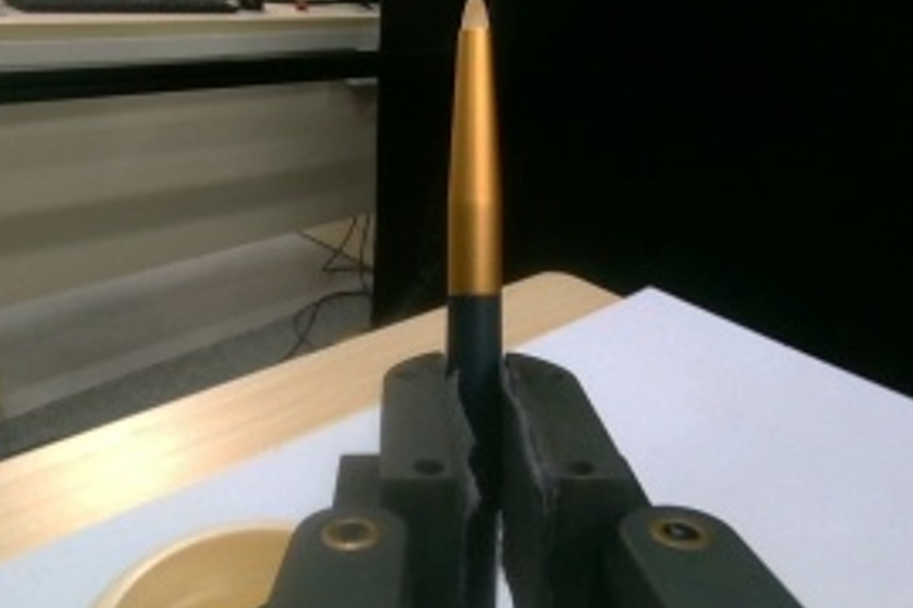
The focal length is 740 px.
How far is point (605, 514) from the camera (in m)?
0.075
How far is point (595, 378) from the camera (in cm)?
51.8
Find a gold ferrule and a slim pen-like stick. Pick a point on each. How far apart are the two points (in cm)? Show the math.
Gold ferrule: at (476, 202), depth ≈ 8.8 cm
Slim pen-like stick: at (476, 266), depth ≈ 8.8 cm
Offset across the image ≈ 0.8 cm
Depth offset = 8.8 − 8.8 = 0.0 cm
Straight-line distance = √(offset across the image² + depth offset²) = √(0.8² + 0.0²) = 0.8 cm
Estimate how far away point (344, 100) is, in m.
1.761
